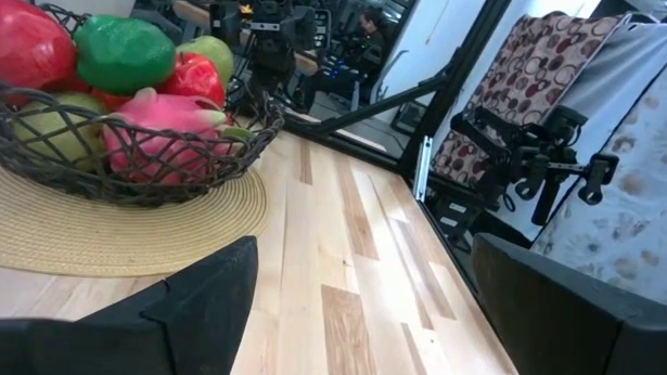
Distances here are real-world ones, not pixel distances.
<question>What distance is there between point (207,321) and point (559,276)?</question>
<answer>About 75 millimetres.</answer>
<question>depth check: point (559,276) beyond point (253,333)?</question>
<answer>Nope.</answer>
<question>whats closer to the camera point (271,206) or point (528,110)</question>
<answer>Point (271,206).</answer>
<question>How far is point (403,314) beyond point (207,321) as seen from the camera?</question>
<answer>About 309 millimetres.</answer>
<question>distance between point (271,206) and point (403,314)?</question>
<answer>About 211 millimetres.</answer>
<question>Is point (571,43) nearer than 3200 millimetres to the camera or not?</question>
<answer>Yep.</answer>
